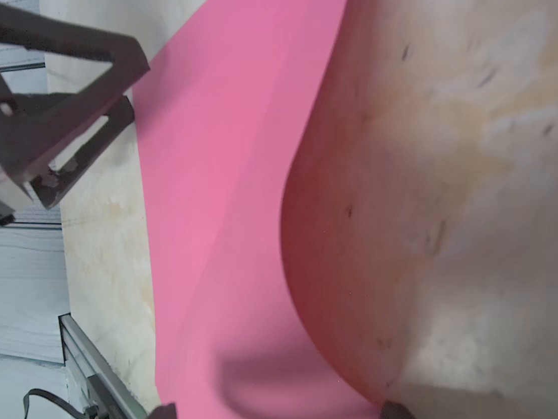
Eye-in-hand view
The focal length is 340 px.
How far is the pink paper at (270, 413) from the fingertips, broken down into sideways, up-down and forward-back, in metres? Reply in plain English.
Approximately 0.01 m to the left, 0.03 m down and 0.02 m forward.
